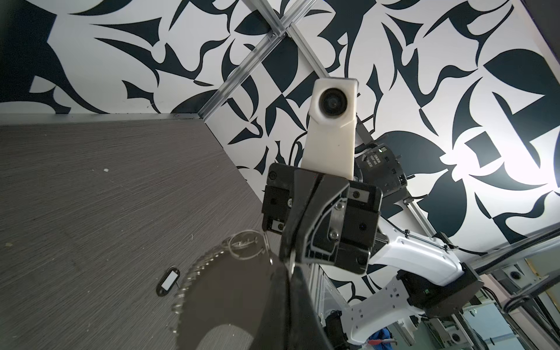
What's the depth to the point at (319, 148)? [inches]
6.8 in
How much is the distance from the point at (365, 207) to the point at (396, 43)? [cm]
65.3 cm
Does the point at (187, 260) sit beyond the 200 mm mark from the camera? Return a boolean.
True
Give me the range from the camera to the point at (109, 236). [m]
0.334 m
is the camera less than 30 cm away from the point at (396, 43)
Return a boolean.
False
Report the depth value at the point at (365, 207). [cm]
16.6 cm
